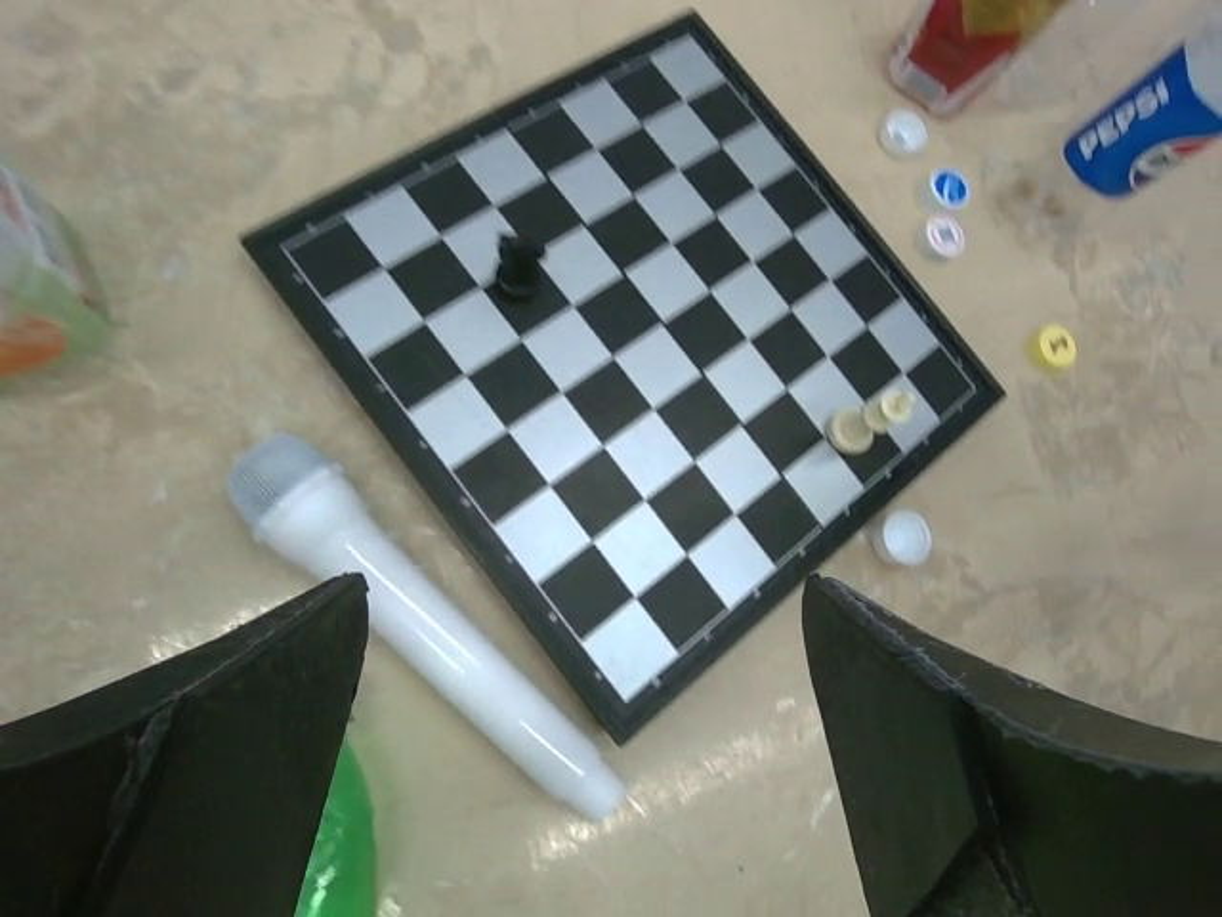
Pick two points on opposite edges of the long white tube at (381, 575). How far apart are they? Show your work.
Real size: about 22.9 cm
Opposite edges: (245, 457), (623, 787)
Apparent size = sqrt((623 - 245)^2 + (787 - 457)^2) = 502 px
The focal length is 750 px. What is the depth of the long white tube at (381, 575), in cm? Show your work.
Distance = focal length * real size / apparent size = 750 * 22.9 / 502 = 34.2 cm
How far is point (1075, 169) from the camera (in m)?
0.455
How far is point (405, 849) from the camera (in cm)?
34.2
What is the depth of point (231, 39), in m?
0.418
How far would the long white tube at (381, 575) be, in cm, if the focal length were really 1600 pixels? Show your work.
Distance = focal length * real size / apparent size = 1600 * 22.9 / 502 = 73.0 cm
